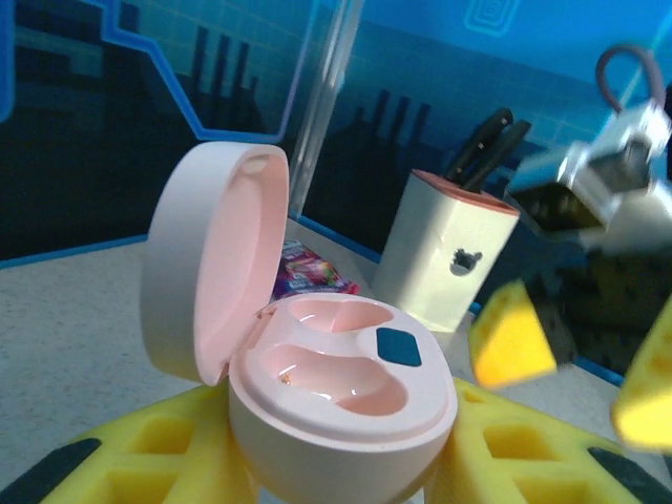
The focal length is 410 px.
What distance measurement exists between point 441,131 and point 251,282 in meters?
0.72

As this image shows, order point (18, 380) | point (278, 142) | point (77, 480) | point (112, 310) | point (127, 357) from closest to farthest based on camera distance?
point (77, 480) → point (18, 380) → point (127, 357) → point (112, 310) → point (278, 142)

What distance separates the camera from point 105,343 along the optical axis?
1.253ft

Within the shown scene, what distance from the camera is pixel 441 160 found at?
2.489 feet

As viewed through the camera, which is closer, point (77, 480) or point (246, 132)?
point (77, 480)

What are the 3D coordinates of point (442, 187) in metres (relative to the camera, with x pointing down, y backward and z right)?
(-0.084, -0.535, 0.140)

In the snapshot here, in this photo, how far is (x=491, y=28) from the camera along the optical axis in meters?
0.68

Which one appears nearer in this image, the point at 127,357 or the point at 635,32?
the point at 127,357

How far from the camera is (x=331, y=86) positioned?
0.82m

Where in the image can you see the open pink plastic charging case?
(347, 411)

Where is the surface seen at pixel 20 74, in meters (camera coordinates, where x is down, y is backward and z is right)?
(-0.178, -0.406, -0.316)

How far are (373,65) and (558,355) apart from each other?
0.68 m

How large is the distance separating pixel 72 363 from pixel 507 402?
0.38 metres

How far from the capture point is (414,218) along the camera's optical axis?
1.862 ft

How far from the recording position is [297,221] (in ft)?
3.02

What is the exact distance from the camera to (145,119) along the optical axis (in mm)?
544

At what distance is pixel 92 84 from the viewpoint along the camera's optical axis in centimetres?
46.7

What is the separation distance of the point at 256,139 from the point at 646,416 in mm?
701
